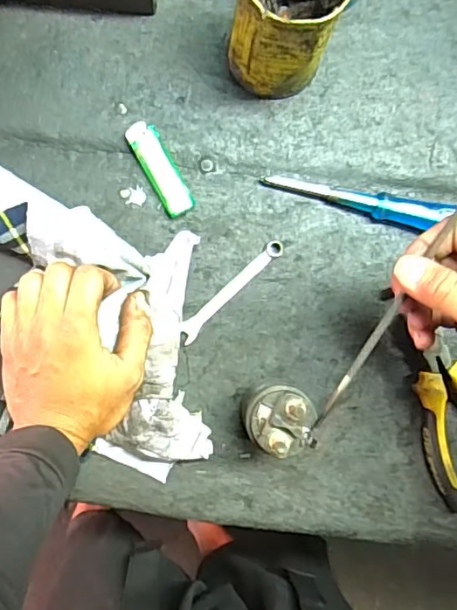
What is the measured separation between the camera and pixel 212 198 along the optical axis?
436mm

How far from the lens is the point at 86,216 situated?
41.9 centimetres

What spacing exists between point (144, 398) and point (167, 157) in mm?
189

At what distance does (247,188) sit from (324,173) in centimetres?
6.6

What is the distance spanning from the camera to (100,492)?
0.430m

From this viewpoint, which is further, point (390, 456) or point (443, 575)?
point (443, 575)

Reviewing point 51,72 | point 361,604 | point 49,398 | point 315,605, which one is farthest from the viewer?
point 361,604

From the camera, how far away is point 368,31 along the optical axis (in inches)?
17.70

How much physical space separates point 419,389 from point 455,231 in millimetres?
151

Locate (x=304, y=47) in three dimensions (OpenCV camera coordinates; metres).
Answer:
(0.052, -0.175, 0.360)

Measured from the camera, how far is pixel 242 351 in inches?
17.35

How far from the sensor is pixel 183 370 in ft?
1.434

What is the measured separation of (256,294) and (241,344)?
0.043 metres

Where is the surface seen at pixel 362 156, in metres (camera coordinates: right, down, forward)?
(0.111, -0.123, 0.445)

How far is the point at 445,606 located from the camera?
4.365ft

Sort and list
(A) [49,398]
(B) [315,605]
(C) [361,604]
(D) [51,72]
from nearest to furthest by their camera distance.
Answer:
(A) [49,398] < (D) [51,72] < (B) [315,605] < (C) [361,604]

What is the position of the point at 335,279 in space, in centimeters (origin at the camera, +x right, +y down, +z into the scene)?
(8.8, -2.1, 44.3)

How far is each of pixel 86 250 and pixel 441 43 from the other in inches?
13.59

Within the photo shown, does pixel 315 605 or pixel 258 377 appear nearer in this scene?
pixel 258 377

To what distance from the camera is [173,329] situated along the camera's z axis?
1.378 feet

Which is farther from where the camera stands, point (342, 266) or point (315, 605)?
point (315, 605)

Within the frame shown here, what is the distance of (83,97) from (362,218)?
0.251 metres

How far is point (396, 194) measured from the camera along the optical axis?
0.454 meters
